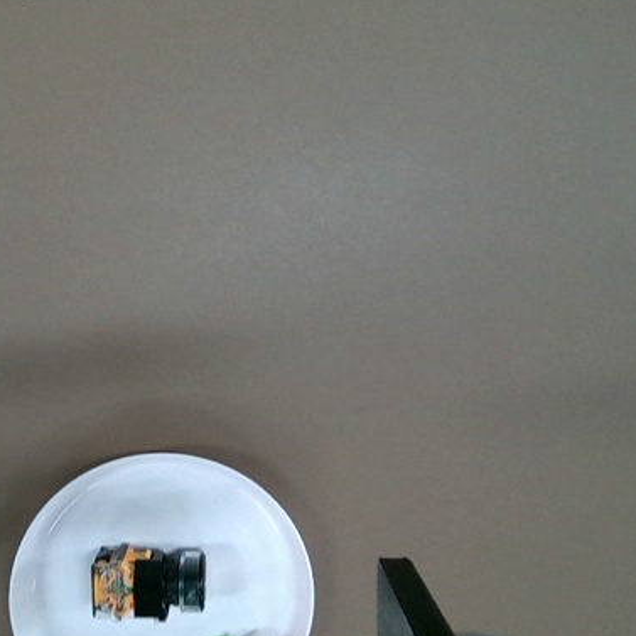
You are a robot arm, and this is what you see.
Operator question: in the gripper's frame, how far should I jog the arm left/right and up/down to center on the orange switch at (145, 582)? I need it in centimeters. left 3 centimeters, then down 11 centimeters
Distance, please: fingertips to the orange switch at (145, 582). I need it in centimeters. 23 centimeters
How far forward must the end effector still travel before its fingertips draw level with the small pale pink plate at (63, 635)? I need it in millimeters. 229 millimeters
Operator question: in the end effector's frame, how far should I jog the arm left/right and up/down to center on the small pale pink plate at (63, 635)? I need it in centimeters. left 9 centimeters, then down 16 centimeters
